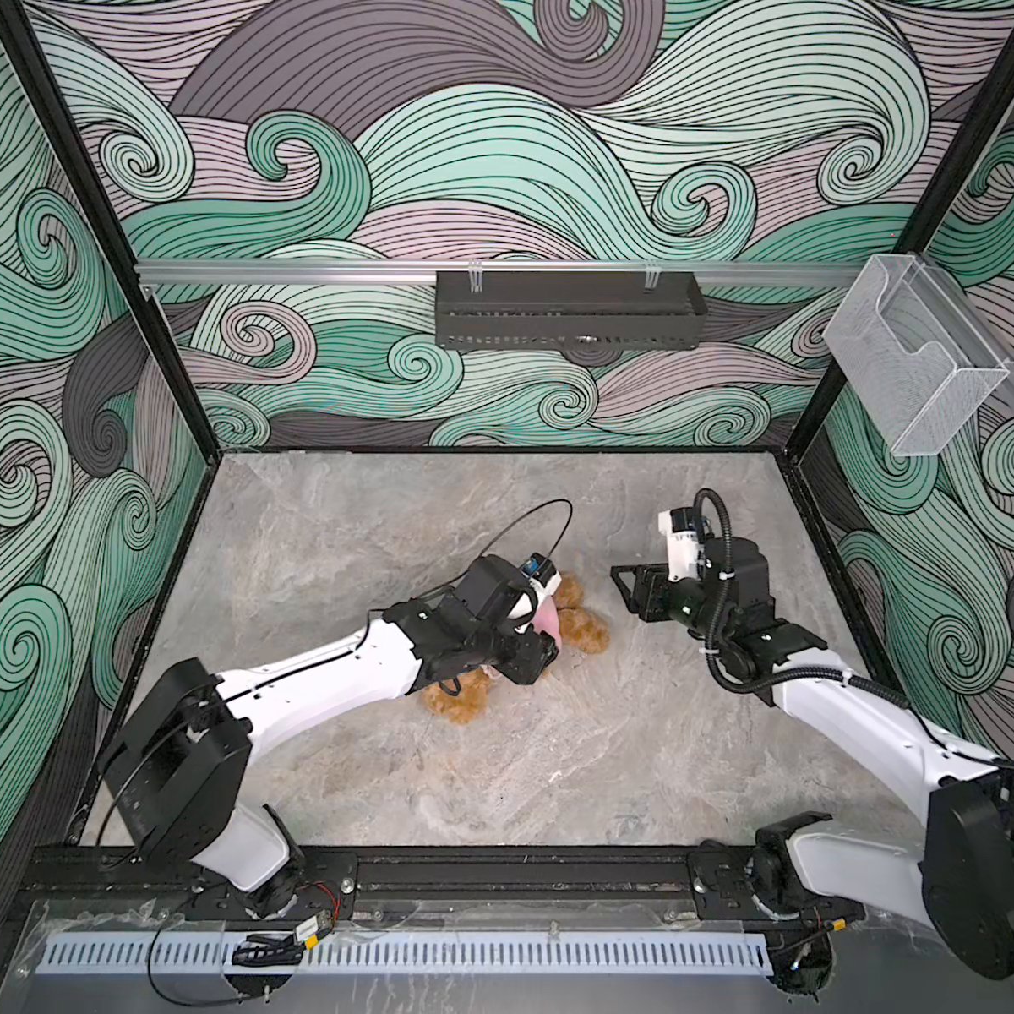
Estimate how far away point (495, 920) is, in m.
0.734
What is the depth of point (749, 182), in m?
0.882
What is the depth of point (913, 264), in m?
0.904
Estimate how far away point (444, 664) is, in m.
0.596
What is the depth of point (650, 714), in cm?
89.1
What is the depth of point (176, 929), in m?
0.722
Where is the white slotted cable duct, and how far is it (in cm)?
(744, 952), 70.8 cm
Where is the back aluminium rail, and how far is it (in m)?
(144, 271), 0.960 m
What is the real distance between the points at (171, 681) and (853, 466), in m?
1.116
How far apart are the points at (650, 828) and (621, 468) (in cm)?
64.5
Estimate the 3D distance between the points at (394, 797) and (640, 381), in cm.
82.0
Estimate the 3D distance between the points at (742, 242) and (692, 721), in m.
0.727
